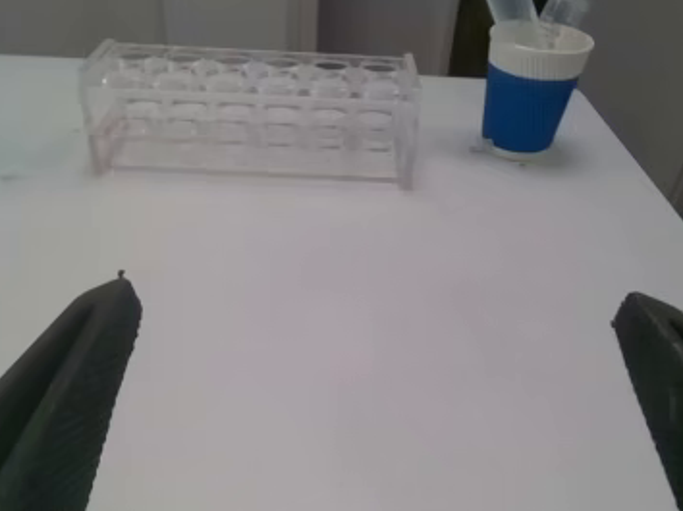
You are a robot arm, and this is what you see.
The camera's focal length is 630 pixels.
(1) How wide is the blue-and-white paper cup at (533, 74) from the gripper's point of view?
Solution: 6.2 centimetres
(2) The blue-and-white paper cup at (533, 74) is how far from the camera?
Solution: 46.2 centimetres
